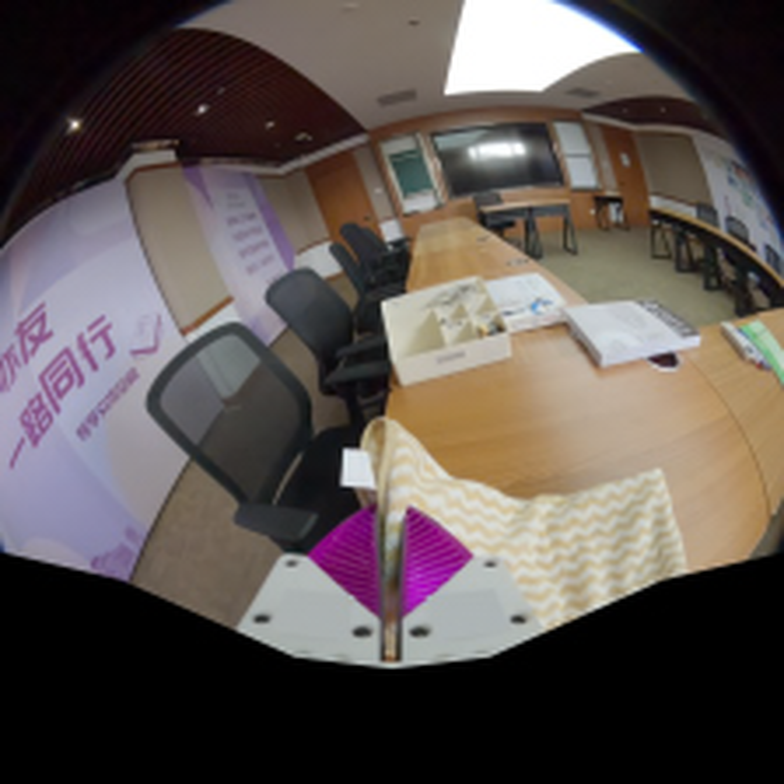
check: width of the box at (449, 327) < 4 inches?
no
